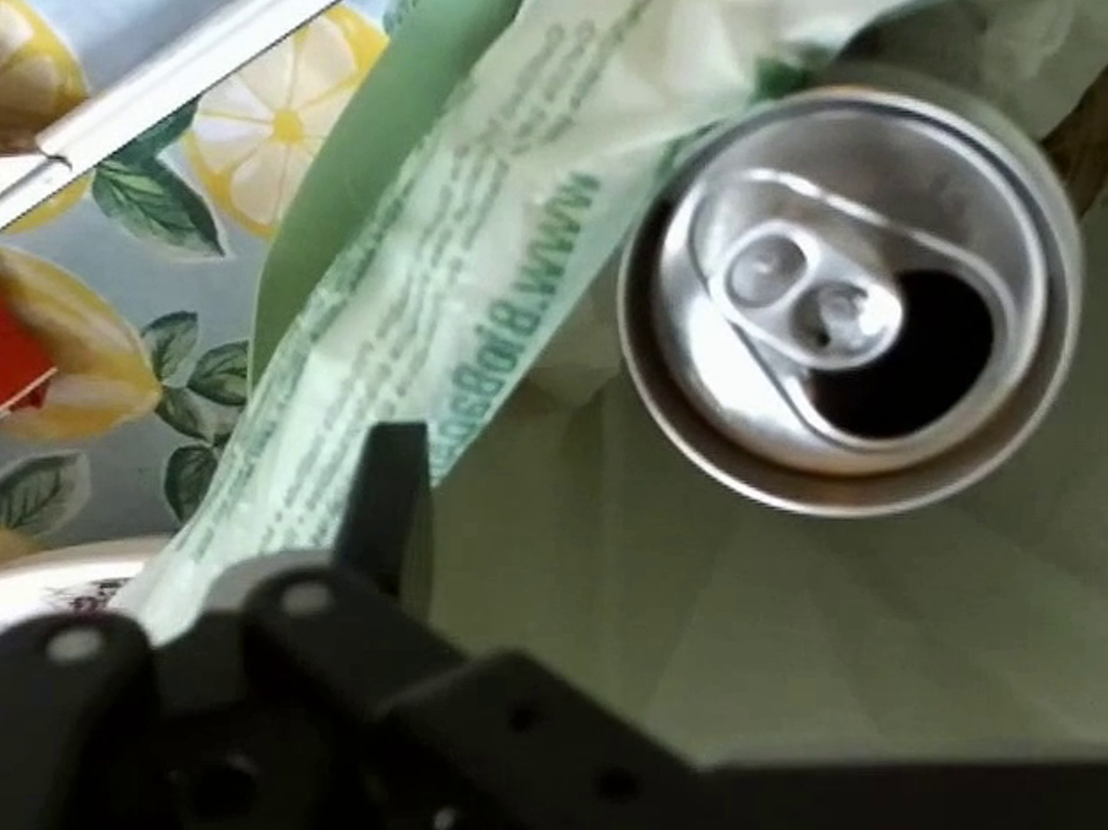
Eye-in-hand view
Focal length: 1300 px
Measured across, the can located at (852, 264) comes to 56 millimeters.
As far as I can tell, the can located at (852, 264) is 149 millimeters from the camera.
